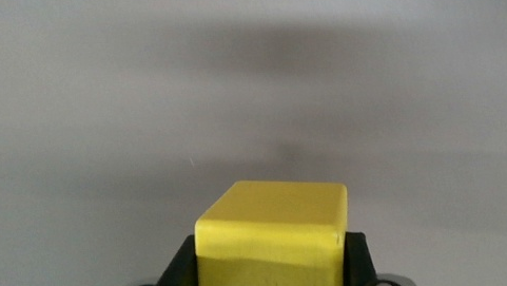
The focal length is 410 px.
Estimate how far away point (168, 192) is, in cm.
28.4
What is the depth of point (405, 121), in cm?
25.8
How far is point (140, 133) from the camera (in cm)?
27.5
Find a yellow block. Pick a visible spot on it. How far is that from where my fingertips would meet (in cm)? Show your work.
Where the fingertips would meet: pixel (275, 252), depth ~ 16.4 cm
Yellow block: pixel (270, 240), depth ~ 13.5 cm
Forward = object depth - fingertip depth = 13.5 - 16.4 = -2.9 cm
Right of the fingertips ~ 0.0 cm
Down from the fingertips ~ -1.5 cm
Straight-line distance = sqrt(forward**2 + right**2 + down**2) = sqrt((-2.9)**2 + 0.0**2 + (-1.5)**2) = 3.3 cm
